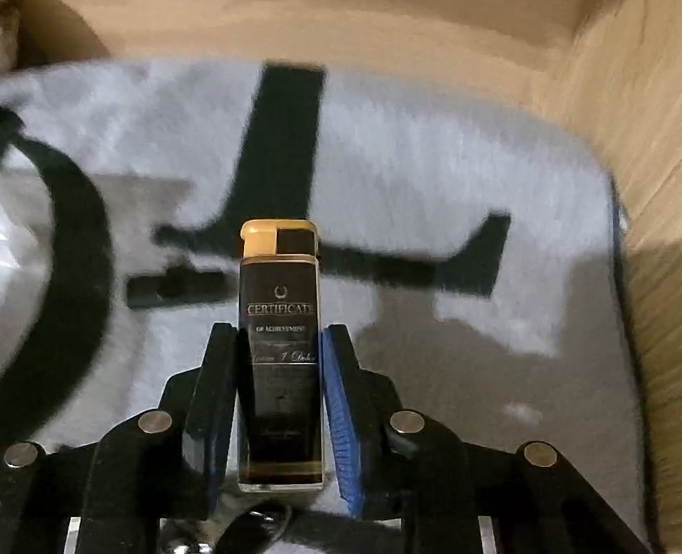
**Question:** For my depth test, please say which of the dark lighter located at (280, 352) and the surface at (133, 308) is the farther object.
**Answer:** surface at (133, 308)

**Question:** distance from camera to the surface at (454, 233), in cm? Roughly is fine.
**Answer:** 21

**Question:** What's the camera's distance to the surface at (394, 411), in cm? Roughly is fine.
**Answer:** 9

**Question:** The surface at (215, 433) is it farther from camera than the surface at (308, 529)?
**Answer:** Nope.

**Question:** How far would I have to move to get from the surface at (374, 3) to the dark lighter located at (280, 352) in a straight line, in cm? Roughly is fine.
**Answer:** 25

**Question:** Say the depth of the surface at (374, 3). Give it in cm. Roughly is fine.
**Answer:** 25

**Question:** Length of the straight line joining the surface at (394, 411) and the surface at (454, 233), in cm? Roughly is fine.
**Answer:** 14

